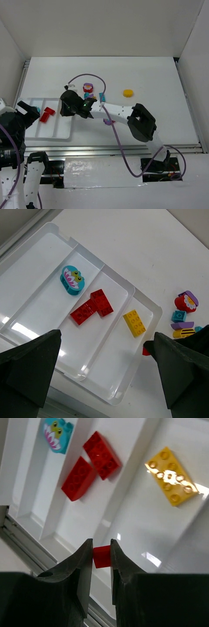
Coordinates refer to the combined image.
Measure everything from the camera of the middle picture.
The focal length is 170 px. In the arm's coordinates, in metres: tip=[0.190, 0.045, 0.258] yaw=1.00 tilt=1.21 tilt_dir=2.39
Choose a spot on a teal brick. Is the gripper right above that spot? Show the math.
Teal brick: pixel (72, 279)
Going straight down, the gripper lands at: (62, 352)
Error right in the picture ≈ 0.003 m
Error up in the picture ≈ 0.159 m
Picture right, in the arm's axes = (cos(yaw), sin(yaw)) = (cos(1.00), sin(1.00)) = (0.540, 0.841)
Picture up, in the arm's axes = (-sin(yaw), cos(yaw)) = (-0.841, 0.540)
Move = error right × picture right + error up × picture up = 0.003 × (0.540, 0.841) + 0.159 × (-0.841, 0.540) = (-0.132, 0.088) m
Goal = tip + move = (0.190, 0.045) + (-0.132, 0.088) = (0.058, 0.133) m
Distance to move = √((-0.132)² + 0.088²) = 0.159 m
Lined up (within 0.02 m)? 0.159 ≥ 0.02, so no
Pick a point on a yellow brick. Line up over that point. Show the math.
Yellow brick: pixel (134, 322)
Going straight down, the gripper lands at: (62, 352)
Error right in the picture ≈ 0.168 m
Error up in the picture ≈ 0.079 m
Picture right, in the arm's axes = (cos(yaw), sin(yaw)) = (cos(1.00), sin(1.00)) = (0.540, 0.841)
Picture up, in the arm's axes = (-sin(yaw), cos(yaw)) = (-0.841, 0.540)
Move = error right × picture right + error up × picture up = 0.168 × (0.540, 0.841) + 0.079 × (-0.841, 0.540) = (0.024, 0.184) m
Goal = tip + move = (0.190, 0.045) + (0.024, 0.184) = (0.214, 0.229) m
Distance to move = √(0.024² + 0.184²) = 0.186 m
Already lined up (within 0.02 m)? 0.186 ≥ 0.02, so no
